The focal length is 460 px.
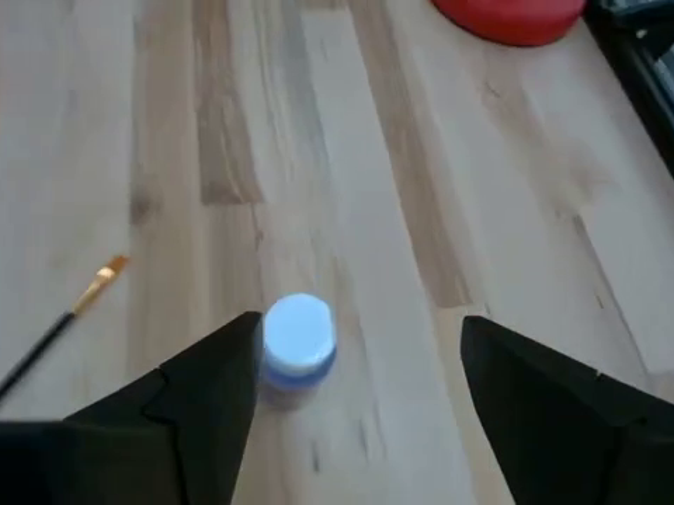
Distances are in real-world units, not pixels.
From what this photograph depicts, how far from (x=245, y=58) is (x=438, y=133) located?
159 millimetres

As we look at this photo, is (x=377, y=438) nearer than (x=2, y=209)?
Yes

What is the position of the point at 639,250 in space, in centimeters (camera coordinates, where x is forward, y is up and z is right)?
(32.7, 0.1, 21.3)

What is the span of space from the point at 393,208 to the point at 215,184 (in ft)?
0.391

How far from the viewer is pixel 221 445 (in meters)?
0.074

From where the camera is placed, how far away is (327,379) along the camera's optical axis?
0.832 feet

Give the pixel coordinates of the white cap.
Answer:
[298,334]

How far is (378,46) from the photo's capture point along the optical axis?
0.376m

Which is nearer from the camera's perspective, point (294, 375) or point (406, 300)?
point (294, 375)

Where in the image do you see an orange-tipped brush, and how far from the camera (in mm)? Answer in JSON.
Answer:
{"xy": [97, 289], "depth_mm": 254}

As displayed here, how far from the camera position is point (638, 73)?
0.390 m

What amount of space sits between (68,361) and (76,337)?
1.3 cm

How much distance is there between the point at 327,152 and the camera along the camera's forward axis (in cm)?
32.2

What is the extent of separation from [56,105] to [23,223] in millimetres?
92

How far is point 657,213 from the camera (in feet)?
1.128

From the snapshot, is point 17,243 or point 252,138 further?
point 252,138

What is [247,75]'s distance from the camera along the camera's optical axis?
0.341m

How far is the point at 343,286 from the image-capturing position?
0.916 feet

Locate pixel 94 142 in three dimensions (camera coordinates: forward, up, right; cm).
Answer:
(29.6, 7.3, -16.0)
